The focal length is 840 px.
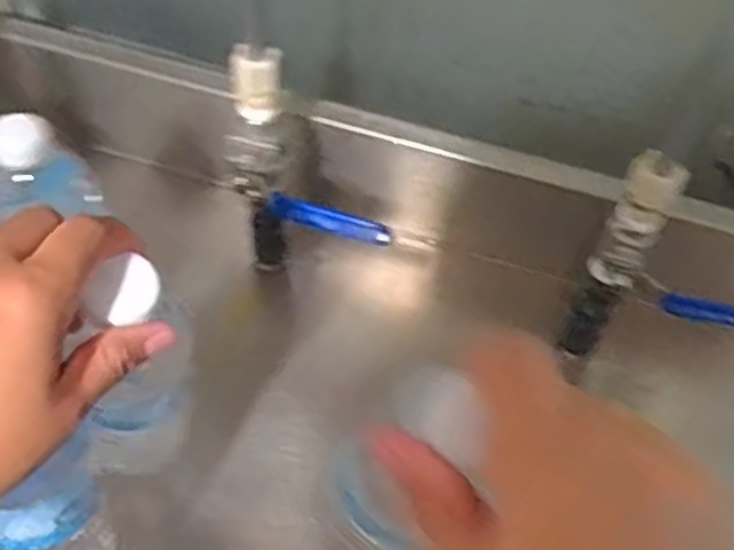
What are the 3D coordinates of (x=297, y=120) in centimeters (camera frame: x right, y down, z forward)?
(-5.3, -11.8, 65.6)

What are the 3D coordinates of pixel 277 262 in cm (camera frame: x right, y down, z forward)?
(-7.1, -0.9, 66.7)

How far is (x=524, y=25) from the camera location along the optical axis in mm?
666

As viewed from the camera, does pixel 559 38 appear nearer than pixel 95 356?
No

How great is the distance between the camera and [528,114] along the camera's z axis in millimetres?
702

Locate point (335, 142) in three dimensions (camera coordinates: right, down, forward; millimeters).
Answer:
(-25, -106, 685)

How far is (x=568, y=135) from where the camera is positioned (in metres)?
0.708

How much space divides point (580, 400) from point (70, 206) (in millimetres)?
399

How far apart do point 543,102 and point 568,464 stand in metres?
0.524

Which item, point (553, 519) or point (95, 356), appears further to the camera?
point (95, 356)

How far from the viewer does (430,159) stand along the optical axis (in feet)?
2.384

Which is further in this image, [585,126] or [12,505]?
[585,126]

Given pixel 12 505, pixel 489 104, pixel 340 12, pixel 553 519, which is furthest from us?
pixel 489 104

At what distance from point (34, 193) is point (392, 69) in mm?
297

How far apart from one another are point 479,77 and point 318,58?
135mm

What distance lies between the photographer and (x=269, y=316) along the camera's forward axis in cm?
67.9

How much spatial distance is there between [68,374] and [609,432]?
0.187m

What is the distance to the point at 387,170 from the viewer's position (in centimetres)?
72.0

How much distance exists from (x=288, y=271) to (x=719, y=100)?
1.197ft

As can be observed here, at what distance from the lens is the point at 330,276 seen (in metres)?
0.660

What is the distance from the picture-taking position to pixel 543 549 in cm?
21.6

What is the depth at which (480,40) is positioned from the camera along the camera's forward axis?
0.670 metres

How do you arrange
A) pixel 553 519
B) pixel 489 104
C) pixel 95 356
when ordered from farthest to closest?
pixel 489 104, pixel 95 356, pixel 553 519
